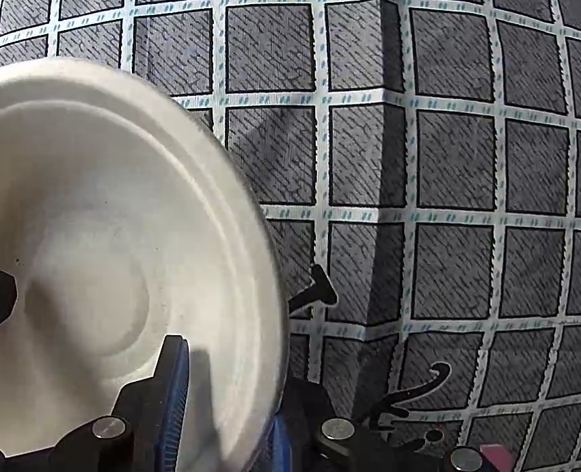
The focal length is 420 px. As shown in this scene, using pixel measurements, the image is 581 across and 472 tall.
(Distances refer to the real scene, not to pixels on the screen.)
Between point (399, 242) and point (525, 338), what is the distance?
8.4 centimetres

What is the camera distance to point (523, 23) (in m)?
0.164

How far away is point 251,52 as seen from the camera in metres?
0.168

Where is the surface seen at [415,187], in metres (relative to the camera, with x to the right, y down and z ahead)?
(0.053, -0.020, 0.171)

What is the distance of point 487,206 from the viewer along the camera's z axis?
17.2 cm

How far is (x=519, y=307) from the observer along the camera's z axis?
176 millimetres

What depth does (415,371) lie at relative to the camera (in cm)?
17.9

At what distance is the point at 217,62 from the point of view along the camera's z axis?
0.168m

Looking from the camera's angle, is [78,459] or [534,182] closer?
[78,459]

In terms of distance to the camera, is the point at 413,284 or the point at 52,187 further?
the point at 413,284

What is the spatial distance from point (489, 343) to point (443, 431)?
48mm

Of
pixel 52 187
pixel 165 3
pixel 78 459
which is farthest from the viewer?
pixel 165 3

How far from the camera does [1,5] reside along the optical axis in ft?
0.538

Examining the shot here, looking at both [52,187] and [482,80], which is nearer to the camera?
[52,187]

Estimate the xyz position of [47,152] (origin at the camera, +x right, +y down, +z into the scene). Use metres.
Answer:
(-0.072, -0.026, 0.110)

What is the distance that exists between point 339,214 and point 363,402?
84 millimetres

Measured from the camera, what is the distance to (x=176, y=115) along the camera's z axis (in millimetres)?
91

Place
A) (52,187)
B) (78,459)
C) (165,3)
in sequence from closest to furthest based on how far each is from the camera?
(78,459)
(52,187)
(165,3)

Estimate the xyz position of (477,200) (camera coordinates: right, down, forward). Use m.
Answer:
(0.083, -0.015, 0.172)

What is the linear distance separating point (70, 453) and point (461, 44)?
0.201m

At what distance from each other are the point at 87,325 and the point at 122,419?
0.079m

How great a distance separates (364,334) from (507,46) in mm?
148

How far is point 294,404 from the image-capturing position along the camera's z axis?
0.092 m
